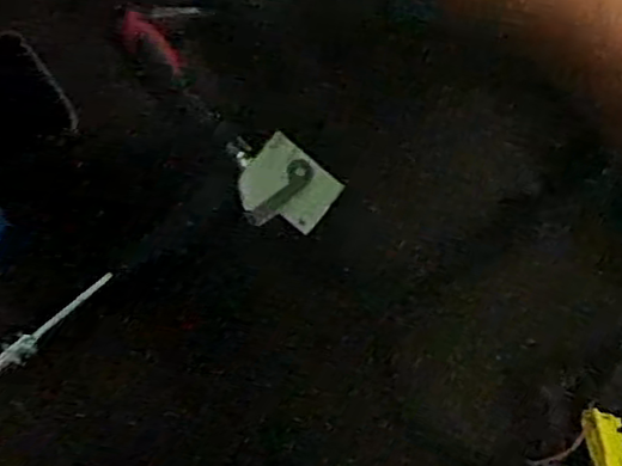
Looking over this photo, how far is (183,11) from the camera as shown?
0.481m

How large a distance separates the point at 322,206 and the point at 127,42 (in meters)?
0.171

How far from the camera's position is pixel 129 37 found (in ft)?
1.659

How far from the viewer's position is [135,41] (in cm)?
51.2

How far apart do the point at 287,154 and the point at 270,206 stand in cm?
2.8

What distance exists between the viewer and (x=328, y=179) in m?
0.435

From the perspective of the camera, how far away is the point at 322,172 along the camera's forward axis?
0.435m

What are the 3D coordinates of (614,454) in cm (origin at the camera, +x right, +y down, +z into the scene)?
(13.8, 10.1, 36.9)

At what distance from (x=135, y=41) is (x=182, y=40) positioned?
0.042 meters

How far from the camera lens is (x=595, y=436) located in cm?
37.2

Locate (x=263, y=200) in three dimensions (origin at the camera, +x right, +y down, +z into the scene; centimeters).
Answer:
(-2.5, -1.7, 43.3)

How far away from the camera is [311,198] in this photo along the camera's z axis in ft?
1.429

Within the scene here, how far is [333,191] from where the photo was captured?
439mm

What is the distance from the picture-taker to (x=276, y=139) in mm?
429

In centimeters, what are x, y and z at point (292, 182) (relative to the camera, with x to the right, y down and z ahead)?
(-1.0, -2.7, 43.4)

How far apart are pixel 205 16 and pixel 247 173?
0.392ft
